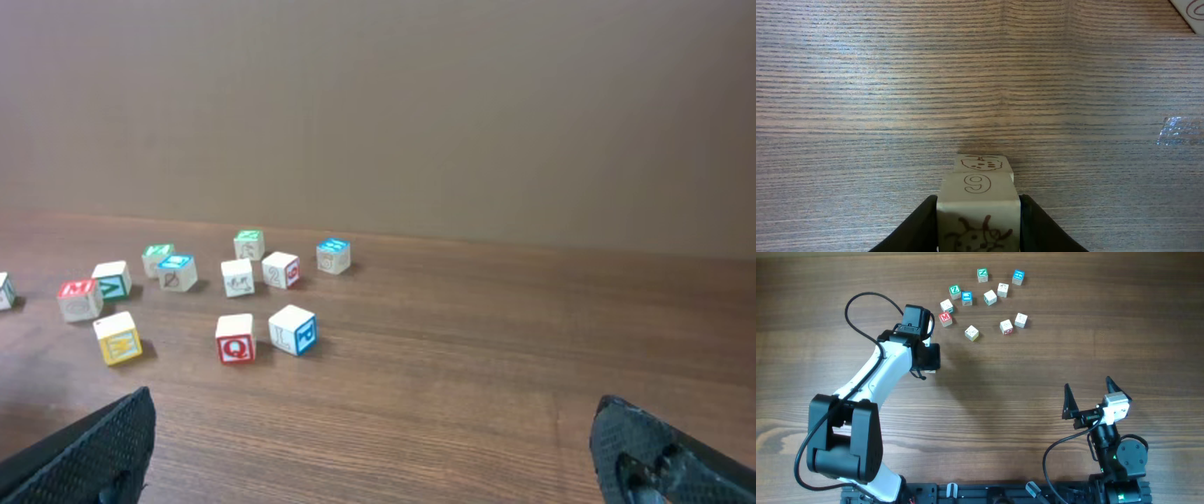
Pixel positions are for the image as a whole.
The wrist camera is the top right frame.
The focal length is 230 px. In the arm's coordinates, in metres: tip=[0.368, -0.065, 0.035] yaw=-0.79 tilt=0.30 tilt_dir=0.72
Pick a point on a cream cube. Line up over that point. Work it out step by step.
Cream cube: pixel (979, 209)
Going straight down, the gripper lands at: (978, 207)
Error right in the picture ~ 0.000 m
Error up in the picture ~ 0.007 m
Picture right, in the arm's axes = (cos(yaw), sin(yaw)) = (cos(-0.79), sin(-0.79)) = (0.704, -0.710)
Picture up, in the arm's axes = (-sin(yaw), cos(yaw)) = (0.710, 0.704)
Move = error right * picture right + error up * picture up = 0.000 * (0.704, -0.710) + 0.007 * (0.710, 0.704) = (0.005, 0.005) m
Goal = tip + move = (0.368, -0.065) + (0.005, 0.005) = (0.373, -0.060) m
Distance to move = sqrt(0.005**2 + 0.005**2) = 0.007 m
Already lined up (within 0.02 m)? 0.007 < 0.02, so yes
